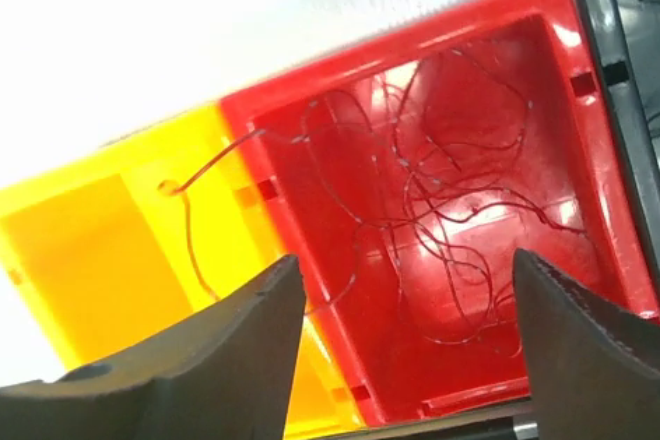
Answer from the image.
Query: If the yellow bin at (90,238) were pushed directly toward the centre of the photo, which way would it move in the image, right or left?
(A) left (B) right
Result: B
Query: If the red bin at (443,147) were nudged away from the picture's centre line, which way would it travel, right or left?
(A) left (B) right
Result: B
